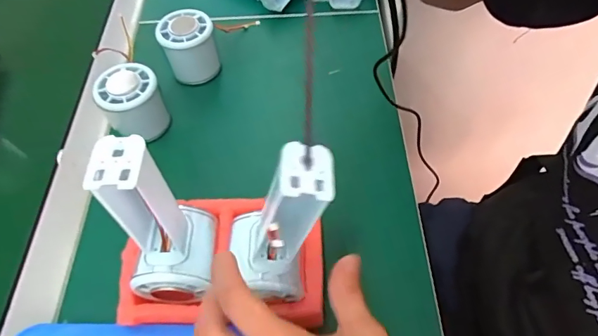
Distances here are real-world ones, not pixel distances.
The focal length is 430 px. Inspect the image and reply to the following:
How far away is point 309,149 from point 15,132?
44.9 cm

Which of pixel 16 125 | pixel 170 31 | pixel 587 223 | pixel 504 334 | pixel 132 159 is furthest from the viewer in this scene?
pixel 16 125

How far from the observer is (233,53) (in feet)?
1.638

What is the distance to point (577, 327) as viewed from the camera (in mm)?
320

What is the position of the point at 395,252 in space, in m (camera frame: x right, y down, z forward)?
(0.113, 0.099, 0.498)

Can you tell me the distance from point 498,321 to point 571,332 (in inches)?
2.53

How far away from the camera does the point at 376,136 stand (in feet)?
1.801

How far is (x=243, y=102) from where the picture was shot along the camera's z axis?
51.1 centimetres

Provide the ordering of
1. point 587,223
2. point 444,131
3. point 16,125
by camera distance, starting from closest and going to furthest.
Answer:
point 587,223 → point 16,125 → point 444,131

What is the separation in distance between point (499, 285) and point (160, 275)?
29.5cm

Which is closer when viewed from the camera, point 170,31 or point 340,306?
point 340,306

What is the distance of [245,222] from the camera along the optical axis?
0.988 ft

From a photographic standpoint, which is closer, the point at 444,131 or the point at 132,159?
the point at 132,159

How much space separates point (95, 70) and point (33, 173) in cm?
16.5

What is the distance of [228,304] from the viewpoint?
0.230 m

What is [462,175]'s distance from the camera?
65.0cm

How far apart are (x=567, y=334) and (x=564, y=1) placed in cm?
24.1

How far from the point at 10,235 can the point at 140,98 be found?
0.264 metres

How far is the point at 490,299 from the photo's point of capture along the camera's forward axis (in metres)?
0.396

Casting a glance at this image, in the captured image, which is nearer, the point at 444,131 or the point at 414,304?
the point at 414,304

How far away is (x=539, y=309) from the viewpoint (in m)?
0.343

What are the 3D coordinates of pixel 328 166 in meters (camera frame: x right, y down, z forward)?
(0.015, -0.001, 0.216)

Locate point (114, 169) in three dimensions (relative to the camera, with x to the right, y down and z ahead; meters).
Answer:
(-0.092, 0.001, 0.213)
